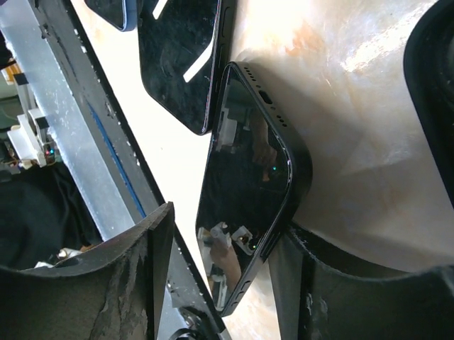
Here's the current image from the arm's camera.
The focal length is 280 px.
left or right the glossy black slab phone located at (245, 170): right
